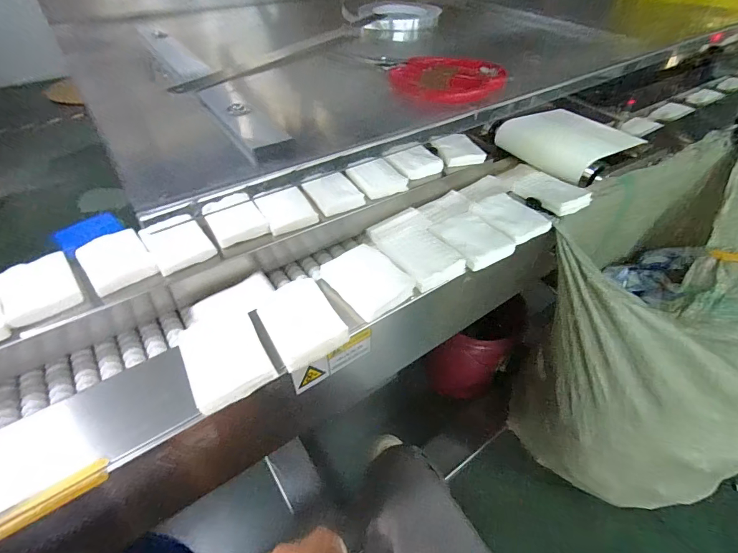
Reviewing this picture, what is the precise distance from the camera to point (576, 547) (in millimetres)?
1128

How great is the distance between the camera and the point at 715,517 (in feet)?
3.48

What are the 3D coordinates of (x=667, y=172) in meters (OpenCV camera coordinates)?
(0.611, -0.213, 0.767)

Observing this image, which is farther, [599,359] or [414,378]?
[414,378]

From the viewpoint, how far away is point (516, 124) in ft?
2.69

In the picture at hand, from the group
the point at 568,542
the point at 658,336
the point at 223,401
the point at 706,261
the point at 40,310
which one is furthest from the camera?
the point at 568,542

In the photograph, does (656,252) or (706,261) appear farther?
(656,252)

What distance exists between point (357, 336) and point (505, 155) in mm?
598

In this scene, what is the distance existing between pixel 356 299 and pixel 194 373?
18.9 centimetres

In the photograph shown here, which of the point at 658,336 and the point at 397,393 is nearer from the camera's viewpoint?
the point at 658,336

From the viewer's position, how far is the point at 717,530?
1050 millimetres

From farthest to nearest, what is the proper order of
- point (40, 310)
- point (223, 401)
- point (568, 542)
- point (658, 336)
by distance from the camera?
point (568, 542) > point (658, 336) > point (40, 310) > point (223, 401)

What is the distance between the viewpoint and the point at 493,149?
32.53 inches

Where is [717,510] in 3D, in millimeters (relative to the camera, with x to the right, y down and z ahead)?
(998, 670, 1071)

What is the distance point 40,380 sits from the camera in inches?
17.84

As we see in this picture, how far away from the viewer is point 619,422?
75.3 centimetres

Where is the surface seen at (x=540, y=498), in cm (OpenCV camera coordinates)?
(56.3, 73.1, 123.2)

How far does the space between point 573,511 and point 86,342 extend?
1.38 metres

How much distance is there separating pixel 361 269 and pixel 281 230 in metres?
0.16

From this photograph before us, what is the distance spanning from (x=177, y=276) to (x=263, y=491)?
74.4cm

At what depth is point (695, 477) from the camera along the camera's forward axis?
2.701 feet

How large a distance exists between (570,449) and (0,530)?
3.244 feet

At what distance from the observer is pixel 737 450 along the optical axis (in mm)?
763
